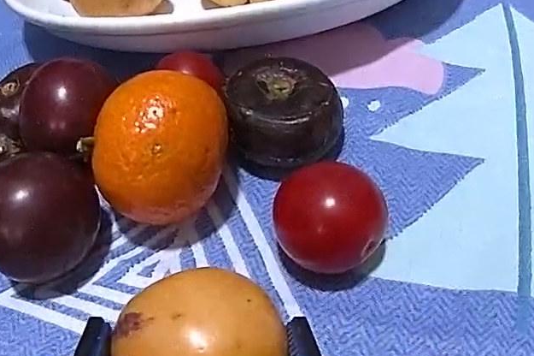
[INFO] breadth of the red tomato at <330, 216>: 3.0 centimetres.
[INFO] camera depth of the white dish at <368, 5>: 18.7 centimetres.
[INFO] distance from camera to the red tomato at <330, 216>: 12.7 centimetres.
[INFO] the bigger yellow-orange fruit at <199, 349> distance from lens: 10.4 centimetres.
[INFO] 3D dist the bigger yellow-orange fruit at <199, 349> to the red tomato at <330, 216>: 4.7 centimetres.
